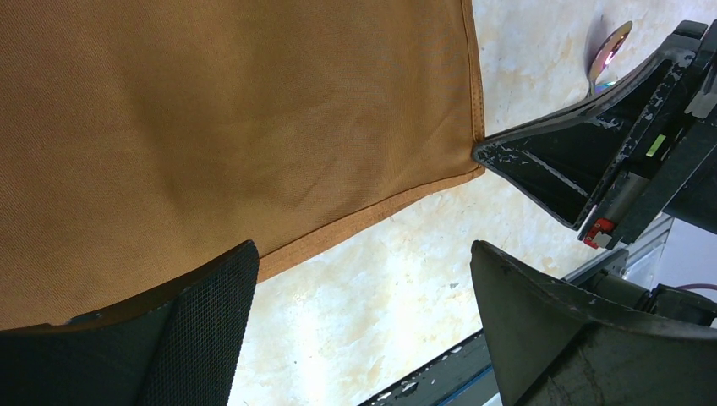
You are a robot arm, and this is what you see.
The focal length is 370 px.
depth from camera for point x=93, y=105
Roughly 14.3 cm

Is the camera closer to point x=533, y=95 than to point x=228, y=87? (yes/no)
No

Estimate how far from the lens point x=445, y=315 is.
Roughly 34.0 cm

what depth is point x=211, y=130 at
Roughly 17.1 cm

